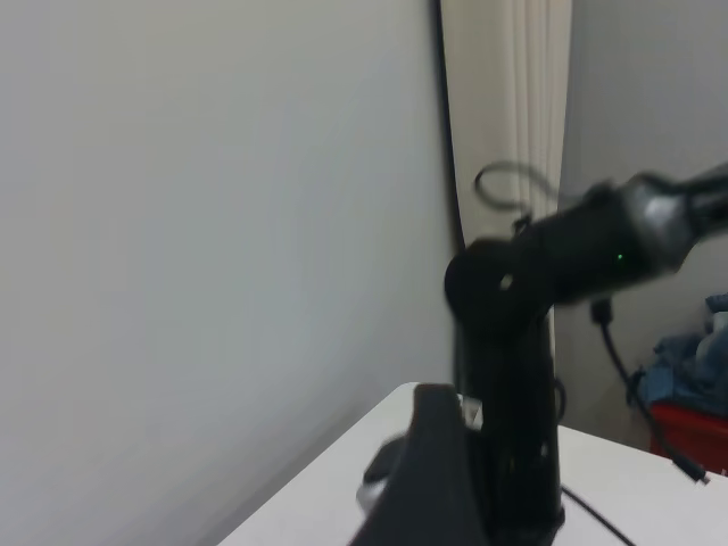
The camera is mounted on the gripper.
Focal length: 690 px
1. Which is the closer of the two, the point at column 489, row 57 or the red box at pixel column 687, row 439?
point at column 489, row 57
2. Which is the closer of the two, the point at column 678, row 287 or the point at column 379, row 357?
point at column 379, row 357
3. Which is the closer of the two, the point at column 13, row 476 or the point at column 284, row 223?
point at column 13, row 476
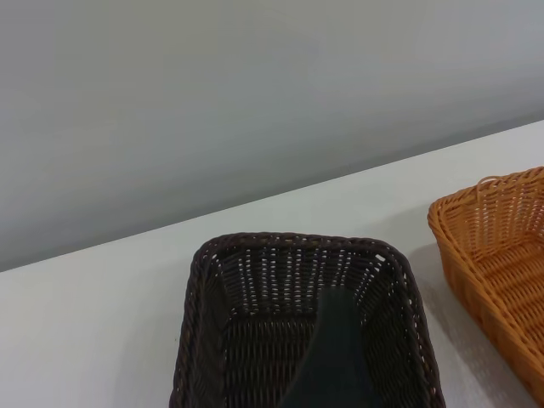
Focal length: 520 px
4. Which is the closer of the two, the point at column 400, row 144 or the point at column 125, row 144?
point at column 125, row 144
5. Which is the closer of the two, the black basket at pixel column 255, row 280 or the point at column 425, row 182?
black basket at pixel column 255, row 280
